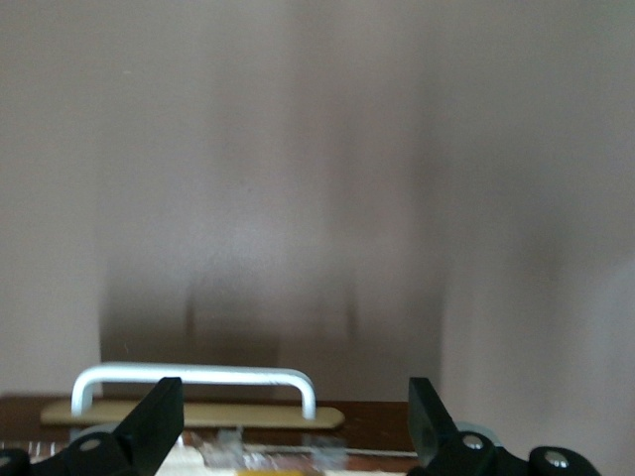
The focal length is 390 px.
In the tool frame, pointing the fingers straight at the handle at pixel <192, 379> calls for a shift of 7.9 centimetres left and 4.3 centimetres down.
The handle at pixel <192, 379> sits 13.4 centimetres from the gripper's fingertips.
